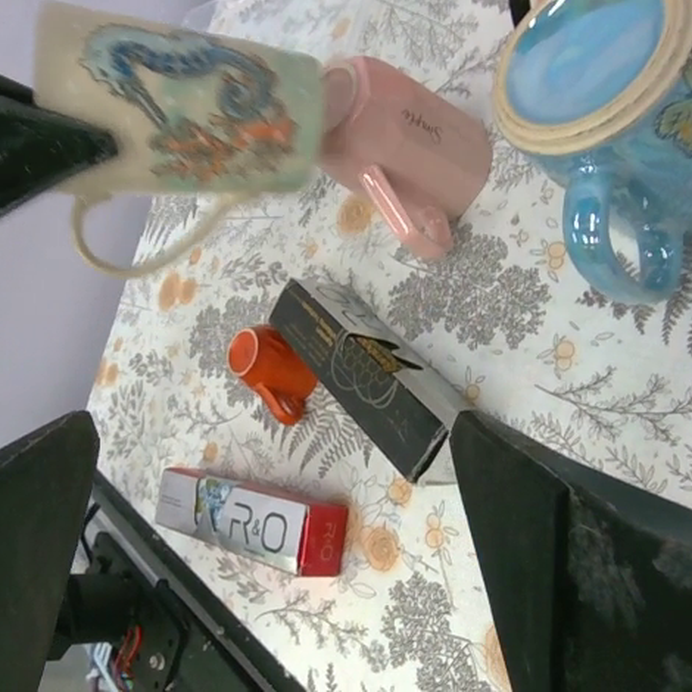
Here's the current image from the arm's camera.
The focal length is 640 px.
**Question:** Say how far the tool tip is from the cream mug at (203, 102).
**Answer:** 20.1 cm

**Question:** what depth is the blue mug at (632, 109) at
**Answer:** 23.4 cm

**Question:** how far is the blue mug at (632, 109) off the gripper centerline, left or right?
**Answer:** 13.3 cm to the right

